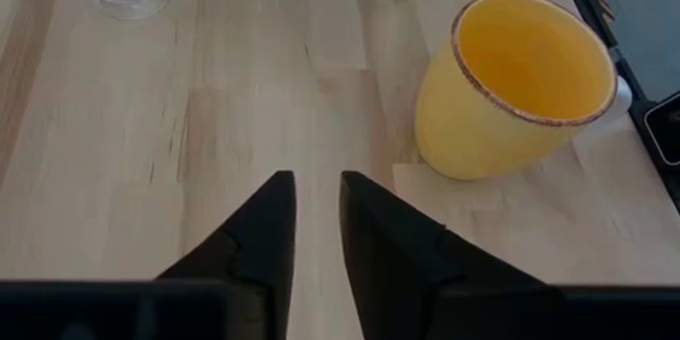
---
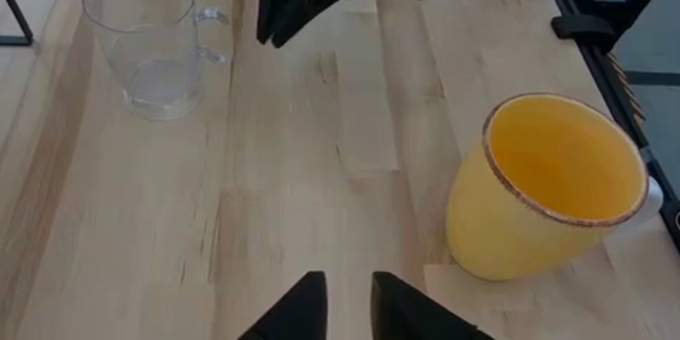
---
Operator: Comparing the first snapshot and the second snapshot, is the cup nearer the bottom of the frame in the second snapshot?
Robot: yes
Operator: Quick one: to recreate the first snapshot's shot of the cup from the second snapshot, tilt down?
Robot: yes
